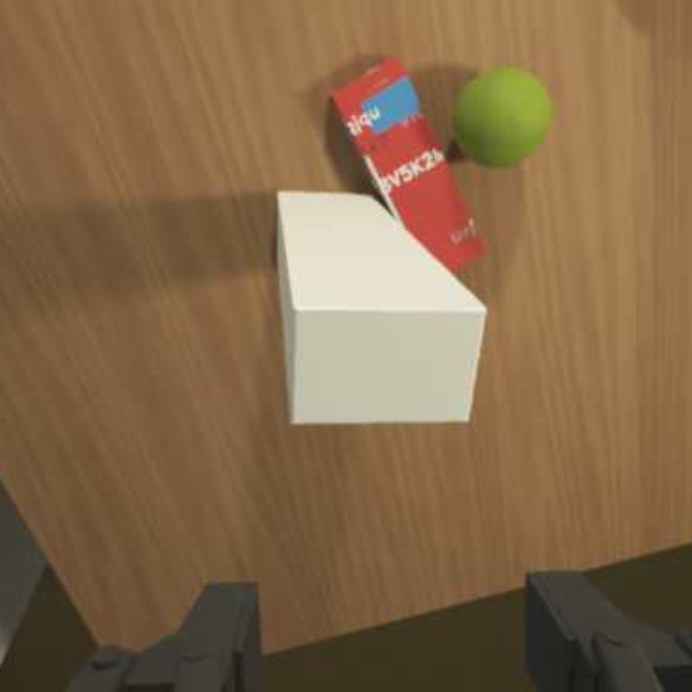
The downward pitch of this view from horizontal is 65 degrees.
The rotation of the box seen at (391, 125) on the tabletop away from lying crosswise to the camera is 61 degrees.
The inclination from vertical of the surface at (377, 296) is 0 degrees.
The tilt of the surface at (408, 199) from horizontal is 0 degrees.
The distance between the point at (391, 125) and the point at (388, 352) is 218 mm.
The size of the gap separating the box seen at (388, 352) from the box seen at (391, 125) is 6 mm.
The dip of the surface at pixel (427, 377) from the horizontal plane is 0 degrees.
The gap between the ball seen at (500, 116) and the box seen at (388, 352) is 60 mm.
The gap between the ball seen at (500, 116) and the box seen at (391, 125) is 10 mm.
